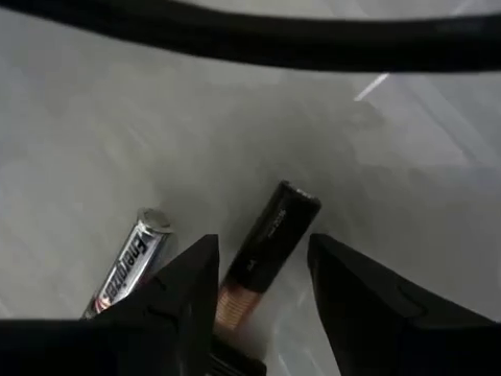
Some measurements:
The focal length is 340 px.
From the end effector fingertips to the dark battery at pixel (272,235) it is 0.019m.
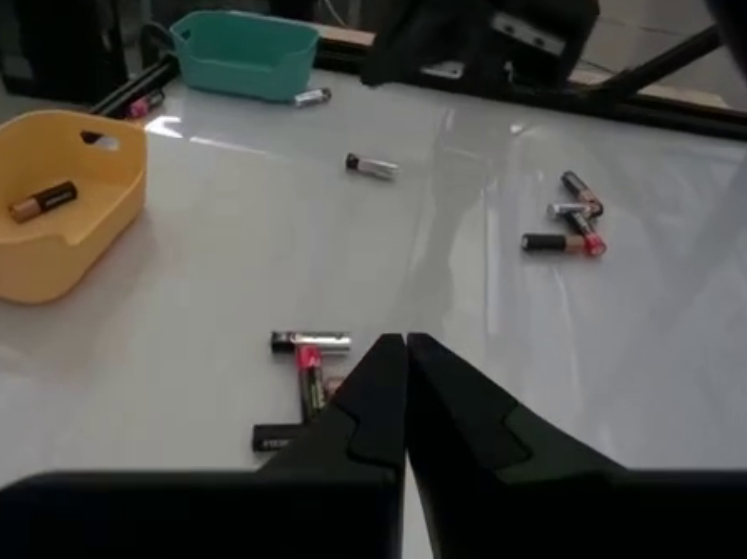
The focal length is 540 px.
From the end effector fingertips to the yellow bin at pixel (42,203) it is 0.383m.
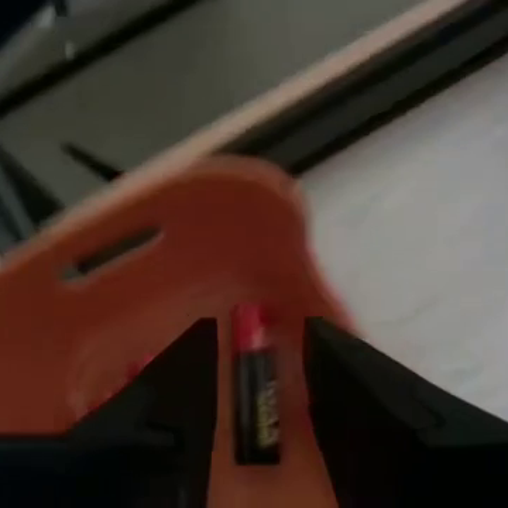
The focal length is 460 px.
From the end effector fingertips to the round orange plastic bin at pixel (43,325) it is 0.066m.
